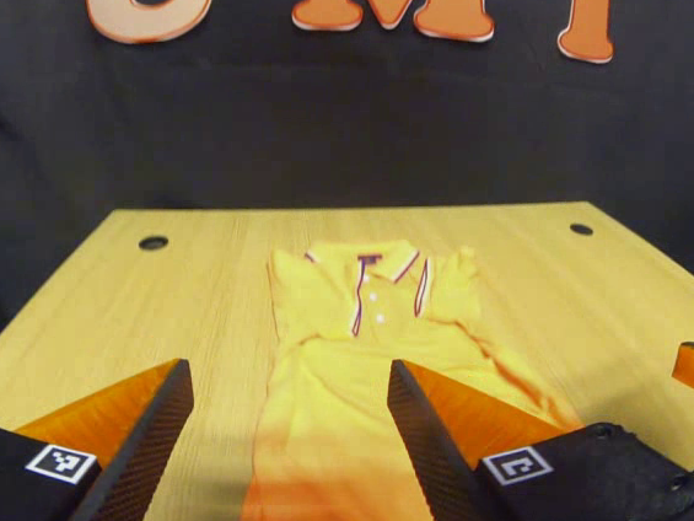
[INFO] the surface at x=172, y=180 range from camera (millimeters): 718
[INFO] camera depth of the surface at x=184, y=26 (millimeters): 522
[INFO] depth to the surface at x=581, y=97 (millimeters): 682
[INFO] the surface at x=564, y=25 distance from lens (millimeters): 575
[INFO] farthest of the surface at x=74, y=210 and the surface at x=283, y=14: surface at x=74, y=210
[INFO] lens-to-surface at x=44, y=86 distance (millimeters): 528
